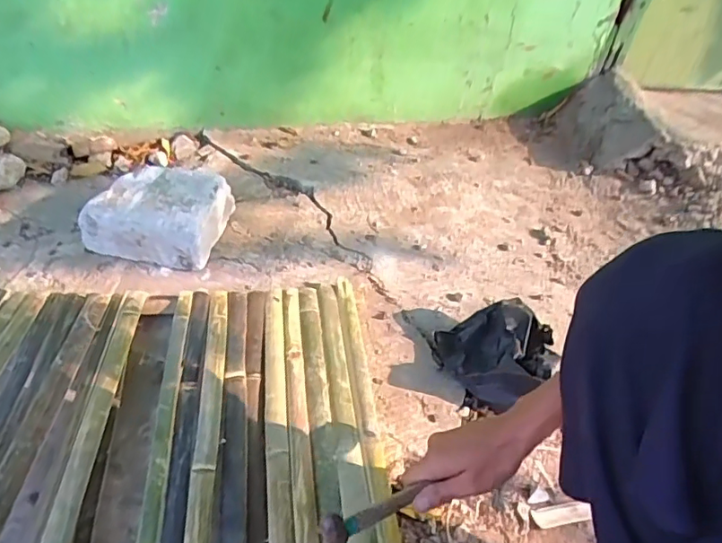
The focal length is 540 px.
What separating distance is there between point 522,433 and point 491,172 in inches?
34.01

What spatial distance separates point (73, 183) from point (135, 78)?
0.292 meters

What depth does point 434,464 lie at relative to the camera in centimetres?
57.3

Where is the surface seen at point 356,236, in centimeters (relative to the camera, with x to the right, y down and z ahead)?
(-0.9, -7.1, 110.8)

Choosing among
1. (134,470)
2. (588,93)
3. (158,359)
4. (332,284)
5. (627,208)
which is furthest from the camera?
(588,93)

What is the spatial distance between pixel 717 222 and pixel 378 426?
0.931 m

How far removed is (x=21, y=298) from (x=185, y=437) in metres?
0.399

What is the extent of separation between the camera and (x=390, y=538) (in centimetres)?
62.4

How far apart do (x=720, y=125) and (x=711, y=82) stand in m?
0.428

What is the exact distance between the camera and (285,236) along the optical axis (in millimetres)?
1099

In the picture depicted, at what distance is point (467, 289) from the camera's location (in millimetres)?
1028

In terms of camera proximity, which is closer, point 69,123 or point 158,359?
point 158,359

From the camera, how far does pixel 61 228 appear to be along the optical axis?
108.0 centimetres

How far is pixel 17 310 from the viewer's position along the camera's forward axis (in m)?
0.851

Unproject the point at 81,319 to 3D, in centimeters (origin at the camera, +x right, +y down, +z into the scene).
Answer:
(-43.8, 7.4, 84.1)

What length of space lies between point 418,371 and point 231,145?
0.779 m

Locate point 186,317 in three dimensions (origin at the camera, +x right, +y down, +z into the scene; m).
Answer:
(-0.282, 0.074, 0.870)

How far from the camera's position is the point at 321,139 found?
1.375 metres

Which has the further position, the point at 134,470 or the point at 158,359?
the point at 158,359

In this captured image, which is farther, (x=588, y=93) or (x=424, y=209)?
(x=588, y=93)

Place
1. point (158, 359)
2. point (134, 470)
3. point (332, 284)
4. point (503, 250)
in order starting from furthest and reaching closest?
point (503, 250) > point (332, 284) > point (158, 359) > point (134, 470)

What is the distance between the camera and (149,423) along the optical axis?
757 millimetres

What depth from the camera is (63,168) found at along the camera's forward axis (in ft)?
4.040
